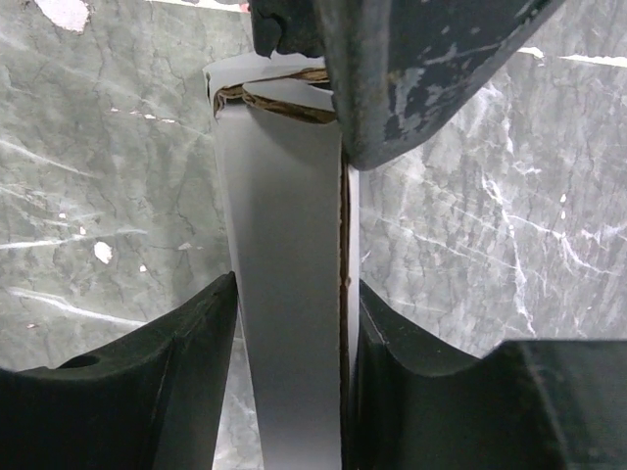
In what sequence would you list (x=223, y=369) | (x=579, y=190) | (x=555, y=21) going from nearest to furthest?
(x=223, y=369)
(x=555, y=21)
(x=579, y=190)

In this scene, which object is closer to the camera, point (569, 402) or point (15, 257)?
point (569, 402)

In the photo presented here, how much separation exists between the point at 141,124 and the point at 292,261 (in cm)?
7.7

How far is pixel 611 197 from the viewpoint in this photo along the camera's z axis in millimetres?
246

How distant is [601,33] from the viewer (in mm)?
197

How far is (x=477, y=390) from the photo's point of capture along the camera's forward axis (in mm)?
41

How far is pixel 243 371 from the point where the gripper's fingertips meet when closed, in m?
0.071

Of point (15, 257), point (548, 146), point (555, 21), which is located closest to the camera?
point (15, 257)

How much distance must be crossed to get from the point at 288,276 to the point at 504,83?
0.144m

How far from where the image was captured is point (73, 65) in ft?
0.416

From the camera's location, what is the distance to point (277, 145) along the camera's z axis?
0.090 metres

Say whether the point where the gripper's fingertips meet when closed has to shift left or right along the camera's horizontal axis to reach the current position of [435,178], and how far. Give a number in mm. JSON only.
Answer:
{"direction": "right", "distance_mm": 64}

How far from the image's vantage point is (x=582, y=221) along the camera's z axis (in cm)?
24.5

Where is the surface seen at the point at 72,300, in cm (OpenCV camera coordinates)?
(-8.9, 2.4, 15.4)

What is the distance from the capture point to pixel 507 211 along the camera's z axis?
219 mm

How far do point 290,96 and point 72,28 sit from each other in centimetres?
8.2

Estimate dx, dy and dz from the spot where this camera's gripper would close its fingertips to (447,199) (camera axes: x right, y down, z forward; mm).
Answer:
(71, -35, 52)

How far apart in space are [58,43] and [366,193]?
122 mm

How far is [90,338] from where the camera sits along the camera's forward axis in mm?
163

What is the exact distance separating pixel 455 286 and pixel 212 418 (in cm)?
15.8

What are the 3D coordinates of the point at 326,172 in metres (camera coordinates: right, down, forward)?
(0.003, -0.013, 0.091)

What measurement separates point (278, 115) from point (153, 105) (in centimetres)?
7.2

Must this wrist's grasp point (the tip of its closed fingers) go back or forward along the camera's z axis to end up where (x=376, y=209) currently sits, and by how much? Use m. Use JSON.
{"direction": "forward", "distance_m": 0.039}

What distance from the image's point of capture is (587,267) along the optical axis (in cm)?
26.5

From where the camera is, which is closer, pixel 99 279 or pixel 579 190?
pixel 99 279

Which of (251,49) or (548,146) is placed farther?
(548,146)

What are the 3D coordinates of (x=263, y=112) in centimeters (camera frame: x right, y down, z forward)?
(-1.0, -2.5, 8.7)
